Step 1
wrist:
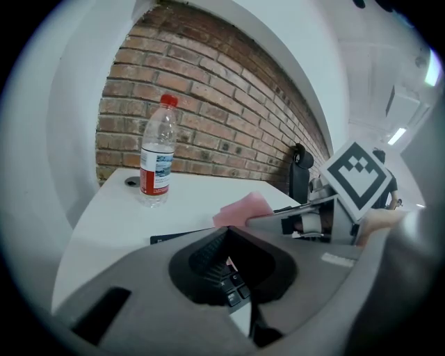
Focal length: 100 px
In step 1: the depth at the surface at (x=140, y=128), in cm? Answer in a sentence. The camera sees the surface at (x=140, y=128) at a depth of 27.8 cm.
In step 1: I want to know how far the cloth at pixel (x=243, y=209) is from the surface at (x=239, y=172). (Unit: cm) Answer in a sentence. The estimated distance from the surface at (x=239, y=172) to the cloth at pixel (x=243, y=209) is 41.2 cm.
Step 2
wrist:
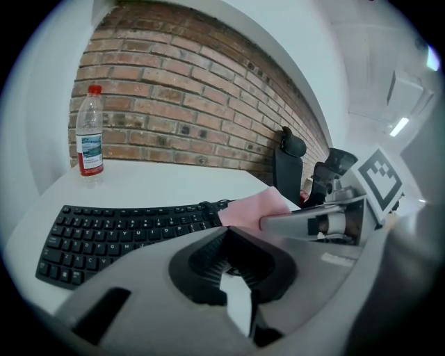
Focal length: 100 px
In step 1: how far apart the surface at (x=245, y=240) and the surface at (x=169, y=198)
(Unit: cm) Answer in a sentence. A string stretched from the surface at (x=245, y=240) to the surface at (x=169, y=198) would measure 24.0 cm.
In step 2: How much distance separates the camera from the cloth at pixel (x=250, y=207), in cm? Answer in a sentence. The camera's distance to the cloth at pixel (x=250, y=207) comes out to 15.0 cm.
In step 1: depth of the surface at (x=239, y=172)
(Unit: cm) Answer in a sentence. Relative to the camera, the surface at (x=239, y=172) sits at a depth of 57.1 cm.
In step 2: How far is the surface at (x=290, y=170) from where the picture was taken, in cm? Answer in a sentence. The camera sees the surface at (x=290, y=170) at a depth of 62.3 cm.
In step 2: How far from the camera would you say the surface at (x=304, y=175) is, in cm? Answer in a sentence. The distance from the camera to the surface at (x=304, y=175) is 127.6 cm.
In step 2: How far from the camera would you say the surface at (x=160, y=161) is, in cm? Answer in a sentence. The surface at (x=160, y=161) is at a depth of 39.6 cm.
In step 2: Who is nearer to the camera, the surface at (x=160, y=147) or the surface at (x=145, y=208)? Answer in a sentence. Of the surface at (x=160, y=147) and the surface at (x=145, y=208), the one in front from the camera's view is the surface at (x=145, y=208).
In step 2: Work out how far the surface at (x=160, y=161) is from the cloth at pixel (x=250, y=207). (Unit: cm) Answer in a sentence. The actual distance between the surface at (x=160, y=161) and the cloth at pixel (x=250, y=207) is close to 40.6 cm.
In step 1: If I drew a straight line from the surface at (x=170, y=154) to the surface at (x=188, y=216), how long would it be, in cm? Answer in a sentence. The real-world distance between the surface at (x=170, y=154) and the surface at (x=188, y=216) is approximately 13.8 cm.
